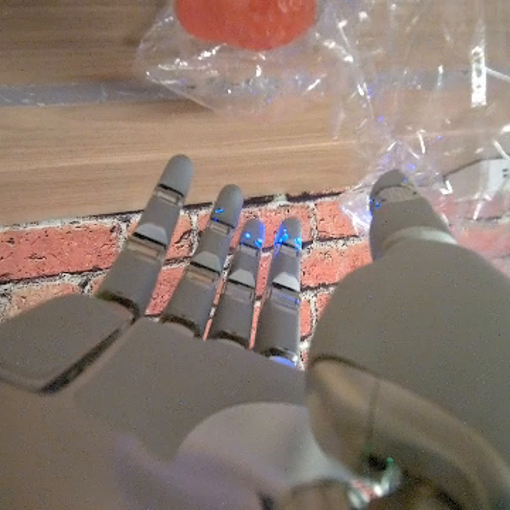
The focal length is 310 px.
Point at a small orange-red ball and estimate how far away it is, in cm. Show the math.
Pixel: (242, 19)
Opposite edges: (182, 26), (312, 26)
Span in pixels = 312 - 182 = 130 px
True span ~ 6.4 cm
Distance from the camera = focal length * true span / span in pixels = 310 * 6.4 / 130 = 15.3 cm
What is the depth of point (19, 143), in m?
0.220
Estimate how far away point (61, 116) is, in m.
0.199
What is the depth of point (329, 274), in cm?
50.0
